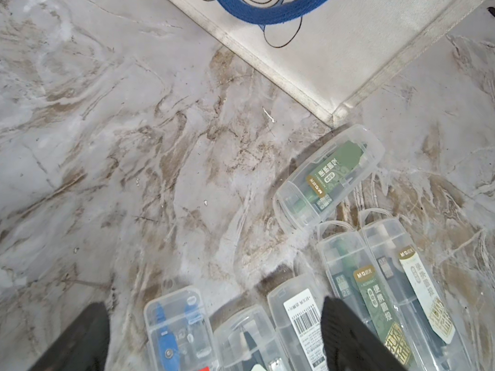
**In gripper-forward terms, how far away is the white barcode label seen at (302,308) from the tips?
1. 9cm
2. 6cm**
1.

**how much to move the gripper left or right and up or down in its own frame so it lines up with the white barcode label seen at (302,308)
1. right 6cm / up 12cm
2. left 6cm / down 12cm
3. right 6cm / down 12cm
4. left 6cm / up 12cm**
3.

